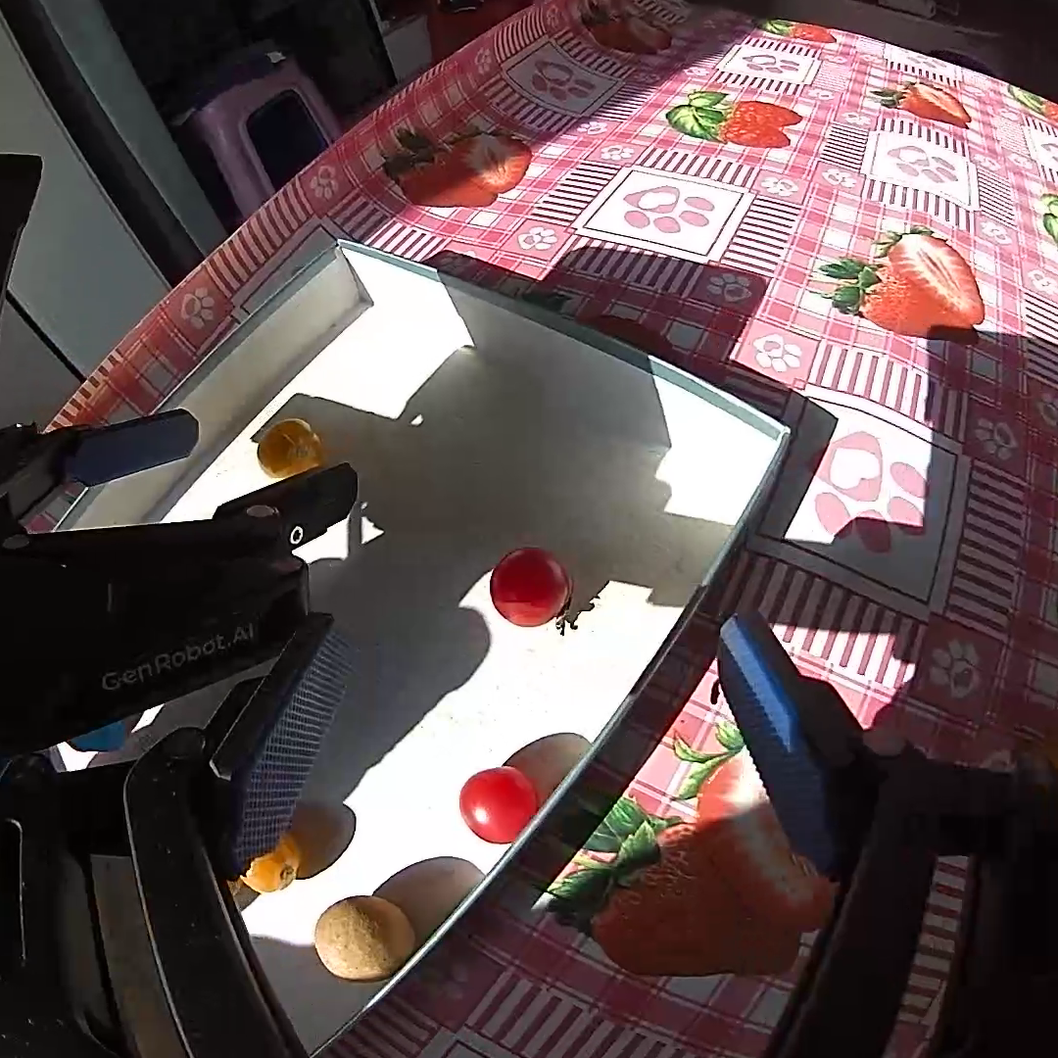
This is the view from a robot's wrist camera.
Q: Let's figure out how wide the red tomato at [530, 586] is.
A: approximately 23 mm
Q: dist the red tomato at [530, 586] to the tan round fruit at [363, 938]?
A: approximately 109 mm
